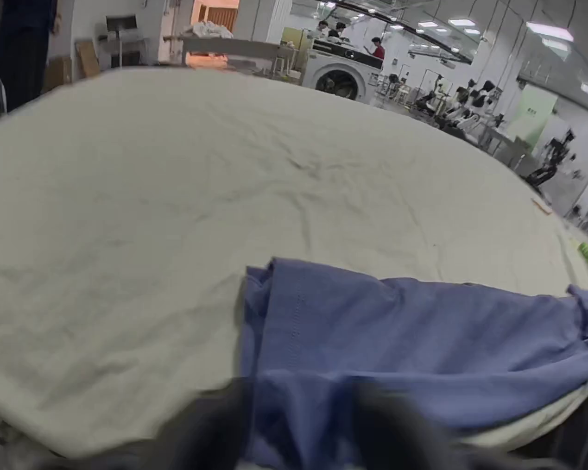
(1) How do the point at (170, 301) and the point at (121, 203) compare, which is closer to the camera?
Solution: point at (170, 301)
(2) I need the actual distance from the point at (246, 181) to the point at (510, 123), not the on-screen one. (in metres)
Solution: 6.516
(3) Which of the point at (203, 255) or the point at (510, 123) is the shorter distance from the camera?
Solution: point at (203, 255)
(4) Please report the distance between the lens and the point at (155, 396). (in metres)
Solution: 0.113
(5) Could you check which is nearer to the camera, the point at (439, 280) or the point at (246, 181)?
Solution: point at (439, 280)
